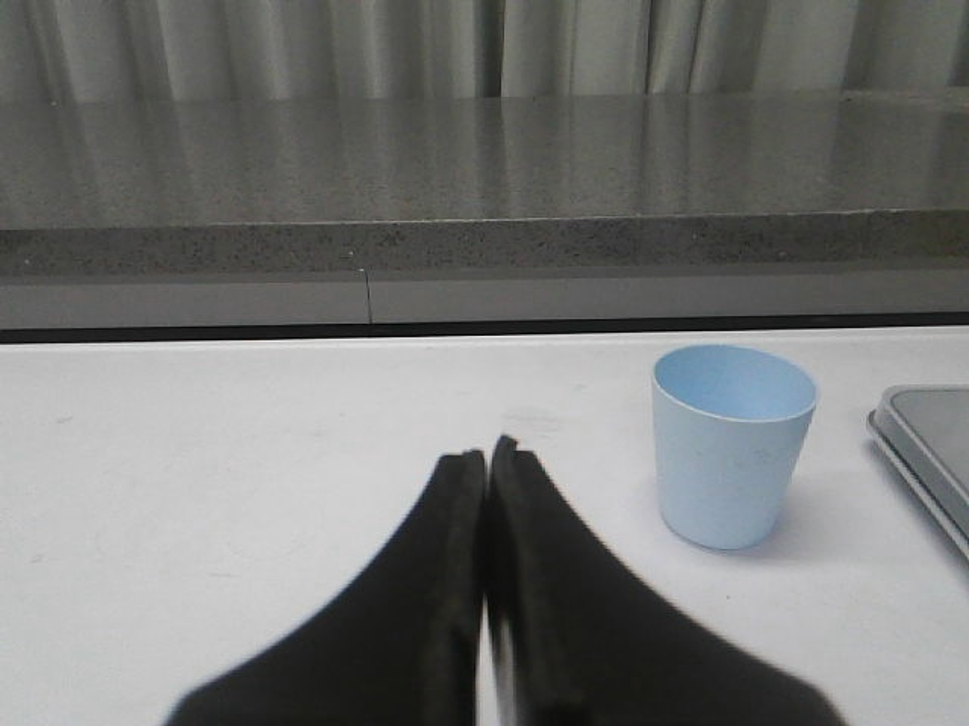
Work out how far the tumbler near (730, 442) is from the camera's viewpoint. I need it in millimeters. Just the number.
333
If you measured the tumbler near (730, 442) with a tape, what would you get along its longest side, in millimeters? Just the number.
103
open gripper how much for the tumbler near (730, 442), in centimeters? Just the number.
7
